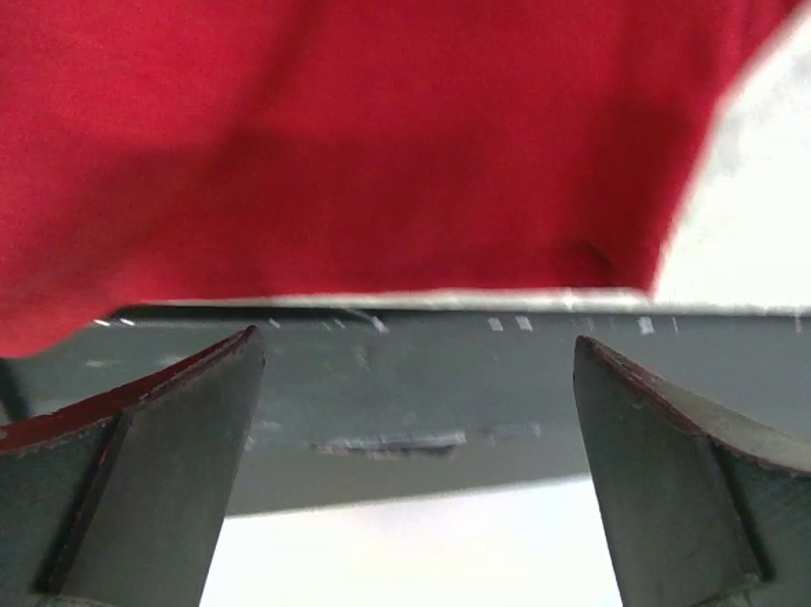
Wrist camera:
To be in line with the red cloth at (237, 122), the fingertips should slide 3.9 centimetres to the left.
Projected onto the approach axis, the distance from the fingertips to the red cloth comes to 2.1 centimetres.
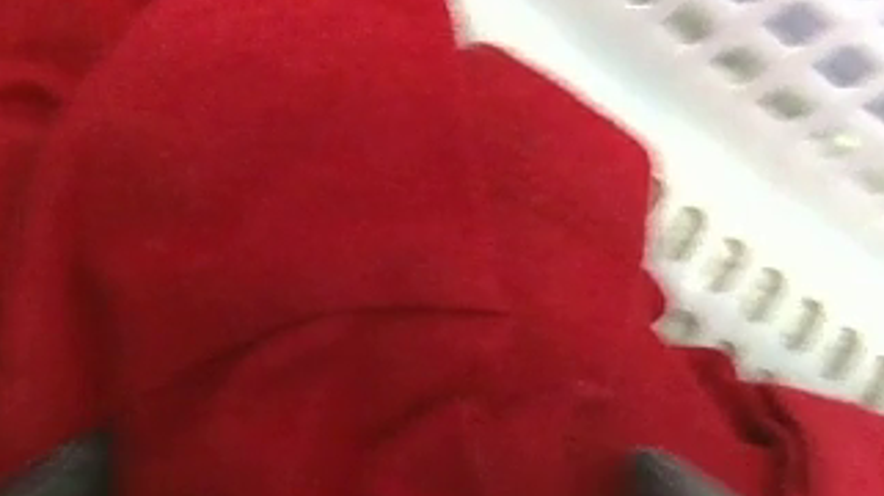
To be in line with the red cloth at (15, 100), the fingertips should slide 5.1 centimetres to the left.
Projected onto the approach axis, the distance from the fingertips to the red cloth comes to 4.2 centimetres.
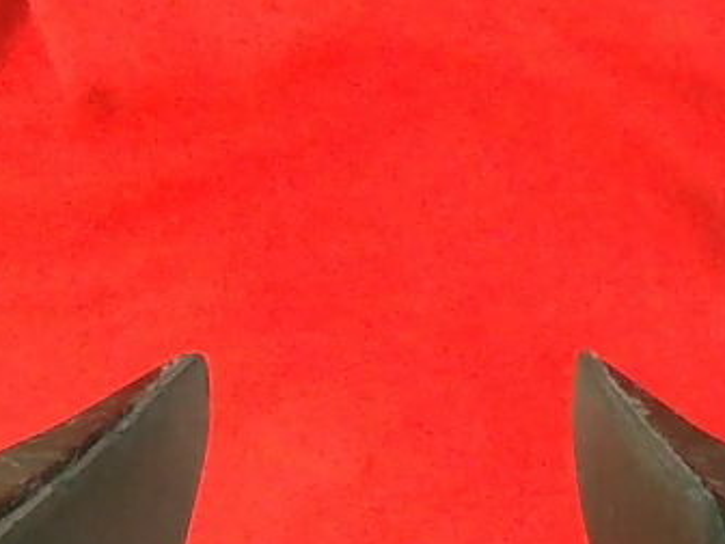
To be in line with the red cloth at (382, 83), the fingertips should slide 0.7 centimetres to the left.
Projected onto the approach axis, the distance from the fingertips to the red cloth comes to 15.8 centimetres.
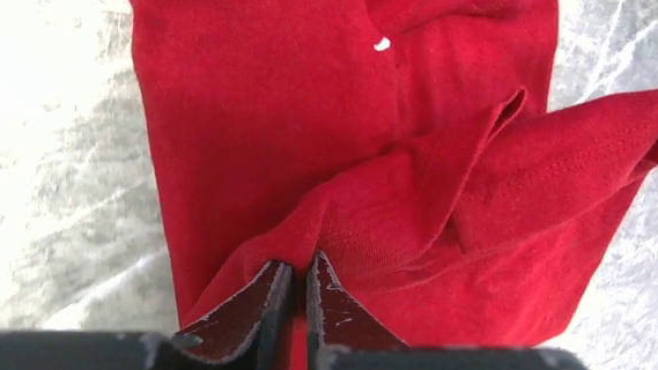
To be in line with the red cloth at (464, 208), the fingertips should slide 6.3 centimetres to the right.
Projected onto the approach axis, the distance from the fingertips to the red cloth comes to 3.2 centimetres.
